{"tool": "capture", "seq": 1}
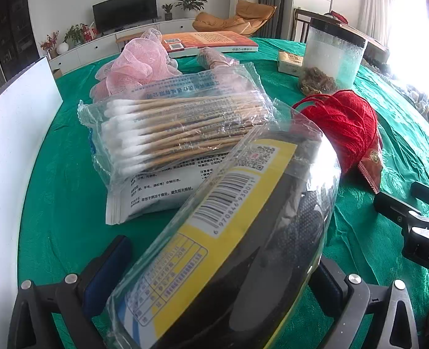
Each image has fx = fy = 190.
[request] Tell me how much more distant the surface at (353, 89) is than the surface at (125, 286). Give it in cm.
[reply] Approximately 22.6 cm
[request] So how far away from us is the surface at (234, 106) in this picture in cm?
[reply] Approximately 13.0 cm
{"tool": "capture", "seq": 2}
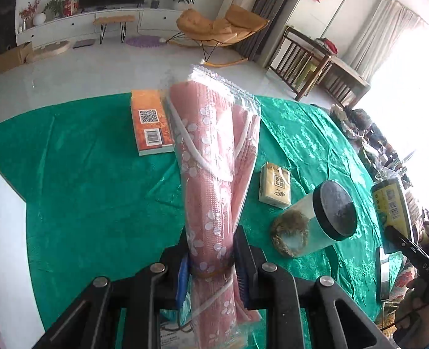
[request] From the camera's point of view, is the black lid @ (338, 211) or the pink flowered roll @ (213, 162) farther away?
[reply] The black lid
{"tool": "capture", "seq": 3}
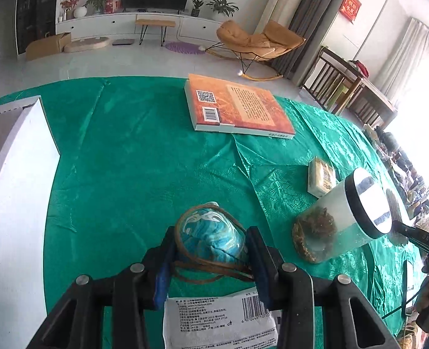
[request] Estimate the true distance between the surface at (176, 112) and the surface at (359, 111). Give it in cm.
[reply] Approximately 351.8 cm
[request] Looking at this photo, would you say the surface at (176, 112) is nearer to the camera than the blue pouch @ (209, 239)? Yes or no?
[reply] No
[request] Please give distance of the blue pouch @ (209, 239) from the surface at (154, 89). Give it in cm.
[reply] Approximately 34.6 cm
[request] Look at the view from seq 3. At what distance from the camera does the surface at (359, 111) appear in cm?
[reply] Approximately 246.3 cm
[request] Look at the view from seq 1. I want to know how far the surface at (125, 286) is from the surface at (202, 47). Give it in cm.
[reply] Approximately 39.6 cm
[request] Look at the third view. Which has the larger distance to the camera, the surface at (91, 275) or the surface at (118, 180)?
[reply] The surface at (118, 180)
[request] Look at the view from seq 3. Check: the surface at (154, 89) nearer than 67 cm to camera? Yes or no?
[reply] Yes
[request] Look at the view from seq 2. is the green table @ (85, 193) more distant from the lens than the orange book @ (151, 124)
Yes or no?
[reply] No
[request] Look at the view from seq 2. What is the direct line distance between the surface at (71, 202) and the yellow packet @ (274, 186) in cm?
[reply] Approximately 32.9 cm
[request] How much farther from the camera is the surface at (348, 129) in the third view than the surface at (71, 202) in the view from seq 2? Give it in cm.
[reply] 35.3 cm
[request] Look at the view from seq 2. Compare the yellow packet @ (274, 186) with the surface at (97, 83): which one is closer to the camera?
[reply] The yellow packet @ (274, 186)
